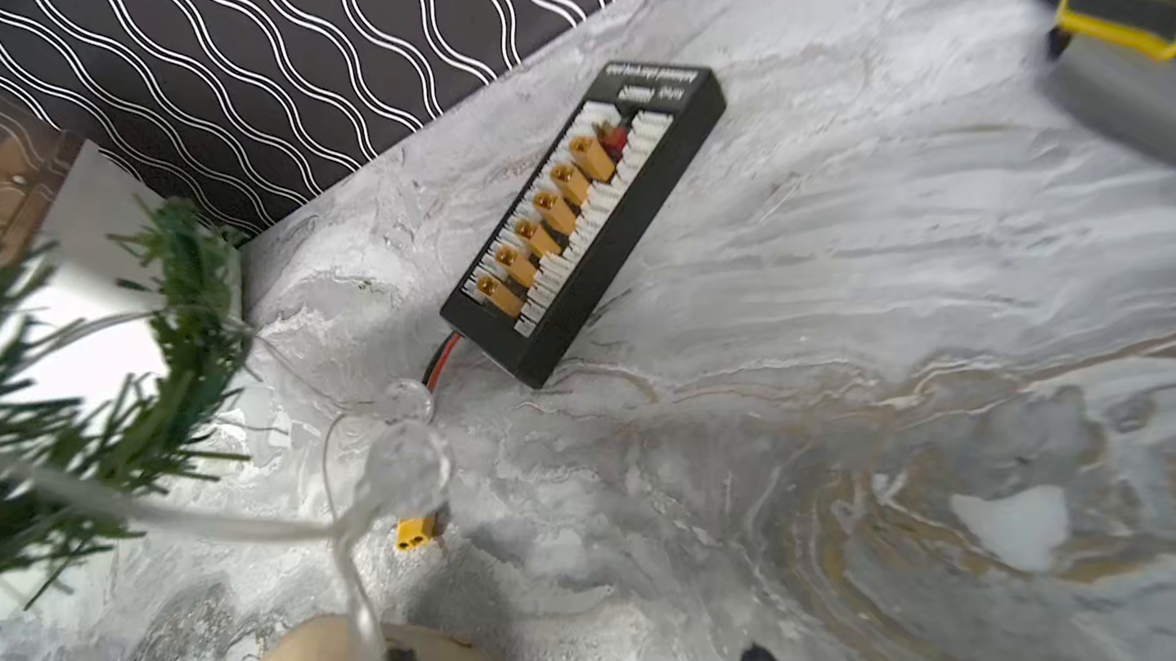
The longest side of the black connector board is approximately 14.2 cm.
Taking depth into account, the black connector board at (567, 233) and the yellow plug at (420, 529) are 13.0 cm apart.
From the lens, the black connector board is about 23.6 cm away.
